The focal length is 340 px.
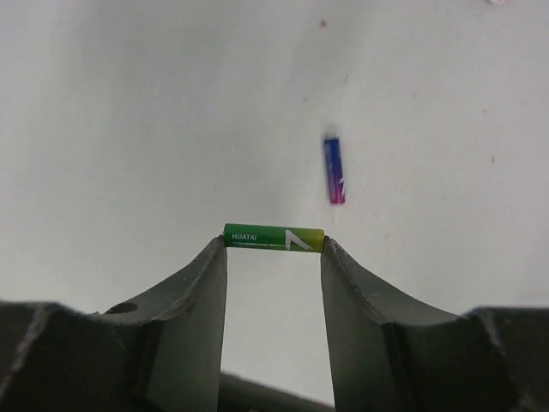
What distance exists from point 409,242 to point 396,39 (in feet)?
0.449

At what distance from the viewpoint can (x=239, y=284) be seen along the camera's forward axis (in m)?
0.236

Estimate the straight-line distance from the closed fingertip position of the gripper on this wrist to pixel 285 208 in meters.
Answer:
0.081

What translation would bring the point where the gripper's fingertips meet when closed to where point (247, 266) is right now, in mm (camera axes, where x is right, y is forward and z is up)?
(-20, 84, -24)

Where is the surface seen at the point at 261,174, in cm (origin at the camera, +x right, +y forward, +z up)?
(-1.1, 22.4, 2.2)

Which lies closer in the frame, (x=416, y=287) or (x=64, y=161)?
(x=64, y=161)

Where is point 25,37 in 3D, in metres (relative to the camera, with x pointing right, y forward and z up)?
(-0.156, 0.205, 0.106)

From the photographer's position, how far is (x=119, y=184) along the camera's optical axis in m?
0.221

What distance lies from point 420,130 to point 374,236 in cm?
7.9

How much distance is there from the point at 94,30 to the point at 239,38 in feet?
0.295

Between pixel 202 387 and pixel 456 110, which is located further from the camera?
pixel 456 110

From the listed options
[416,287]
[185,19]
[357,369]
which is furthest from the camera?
[416,287]

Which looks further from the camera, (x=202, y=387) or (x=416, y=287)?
(x=416, y=287)

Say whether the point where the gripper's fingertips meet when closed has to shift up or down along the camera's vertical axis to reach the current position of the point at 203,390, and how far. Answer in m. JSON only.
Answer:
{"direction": "down", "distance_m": 0.035}

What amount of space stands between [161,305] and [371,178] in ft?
0.595

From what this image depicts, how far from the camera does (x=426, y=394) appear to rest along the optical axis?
0.168ft

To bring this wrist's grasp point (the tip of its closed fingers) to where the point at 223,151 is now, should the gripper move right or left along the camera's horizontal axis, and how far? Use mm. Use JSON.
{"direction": "left", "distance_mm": 35}

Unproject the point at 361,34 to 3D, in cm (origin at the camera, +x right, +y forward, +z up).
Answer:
(5.3, 21.4, 11.2)

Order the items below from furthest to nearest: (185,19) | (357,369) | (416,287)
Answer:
(416,287), (185,19), (357,369)

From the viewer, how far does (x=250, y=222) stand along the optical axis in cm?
22.9

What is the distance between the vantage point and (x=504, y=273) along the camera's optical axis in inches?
9.58

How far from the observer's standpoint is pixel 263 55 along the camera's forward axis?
21.2cm

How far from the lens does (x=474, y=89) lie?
0.224 meters

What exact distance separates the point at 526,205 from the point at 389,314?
230mm

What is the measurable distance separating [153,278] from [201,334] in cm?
15.7

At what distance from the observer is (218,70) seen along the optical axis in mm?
212

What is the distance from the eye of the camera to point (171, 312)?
2.80 inches
